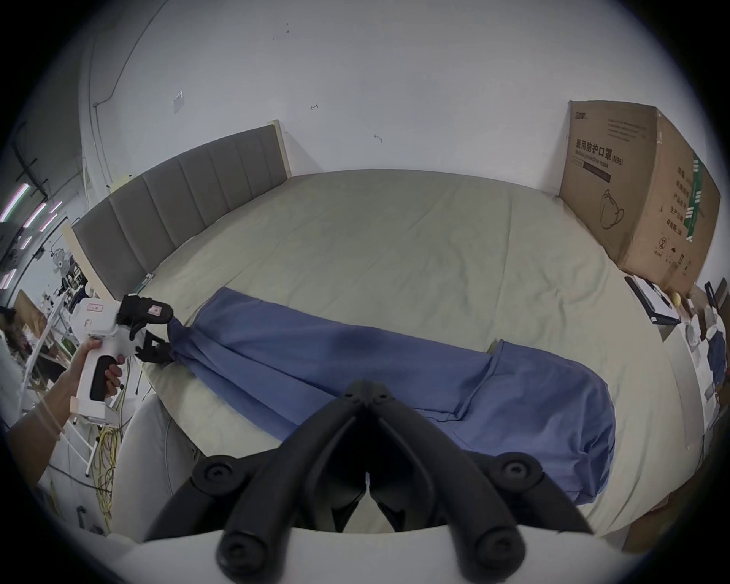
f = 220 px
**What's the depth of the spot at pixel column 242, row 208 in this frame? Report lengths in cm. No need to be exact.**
83 cm

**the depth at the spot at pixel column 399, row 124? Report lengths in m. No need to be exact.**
0.81 m

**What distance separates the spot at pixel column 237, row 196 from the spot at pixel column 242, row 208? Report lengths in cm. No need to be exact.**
10 cm

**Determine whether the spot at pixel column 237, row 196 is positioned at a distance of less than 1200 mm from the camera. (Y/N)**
Y

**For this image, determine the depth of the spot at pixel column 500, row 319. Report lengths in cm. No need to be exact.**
27 cm

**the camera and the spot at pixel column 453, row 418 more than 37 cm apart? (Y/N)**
N

